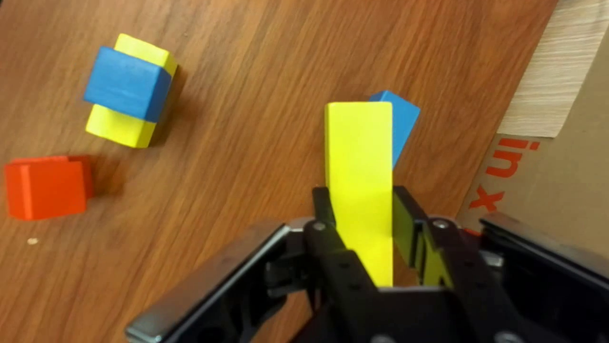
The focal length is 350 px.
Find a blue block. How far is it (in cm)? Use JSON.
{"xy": [127, 87], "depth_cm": 17.0}
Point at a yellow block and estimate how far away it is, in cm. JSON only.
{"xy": [358, 120], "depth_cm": 14.9}
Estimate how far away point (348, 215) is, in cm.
15.4
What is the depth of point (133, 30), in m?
0.218
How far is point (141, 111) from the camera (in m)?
0.173
